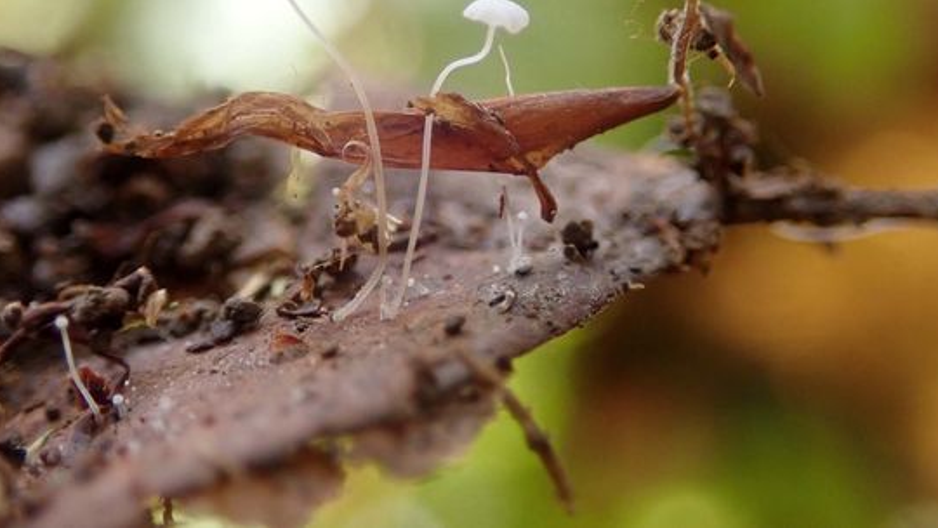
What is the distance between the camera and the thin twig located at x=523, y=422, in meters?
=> about 0.060 m
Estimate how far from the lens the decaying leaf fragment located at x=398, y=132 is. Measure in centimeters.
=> about 6.9 cm
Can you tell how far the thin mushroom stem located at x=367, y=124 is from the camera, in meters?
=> about 0.068 m
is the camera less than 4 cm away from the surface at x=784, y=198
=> no
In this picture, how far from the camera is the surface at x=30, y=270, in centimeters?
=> about 8.2 cm
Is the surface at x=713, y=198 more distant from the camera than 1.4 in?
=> yes
